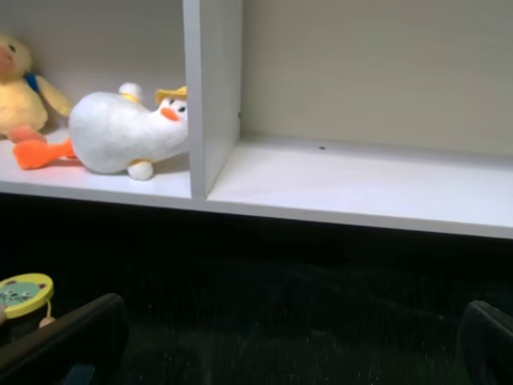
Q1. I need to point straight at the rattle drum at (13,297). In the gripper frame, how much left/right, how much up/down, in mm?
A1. 240 mm to the left; 141 mm down.

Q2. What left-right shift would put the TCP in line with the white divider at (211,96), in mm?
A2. 77 mm to the left.

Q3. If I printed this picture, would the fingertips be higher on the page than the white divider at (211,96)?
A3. No.

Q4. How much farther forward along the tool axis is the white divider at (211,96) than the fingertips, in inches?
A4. Approx. 9 in.

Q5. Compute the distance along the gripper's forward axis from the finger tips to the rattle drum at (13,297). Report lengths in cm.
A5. Approx. 14 cm.

